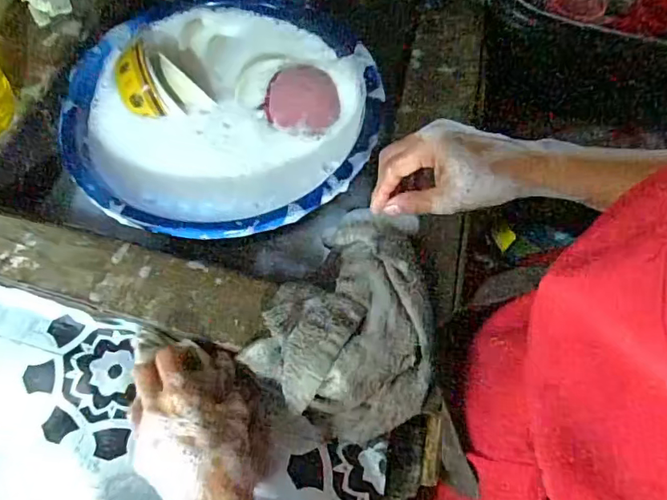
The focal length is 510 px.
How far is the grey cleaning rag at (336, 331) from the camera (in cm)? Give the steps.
Edge pixels: (358, 210), (358, 445)
Actual size ≈ 21.3 cm
Size in pixels = 445 − 210 = 235 px
Distance = focal length × actual size / size in pixels = 510 × 21.3 / 235 = 46.2 cm
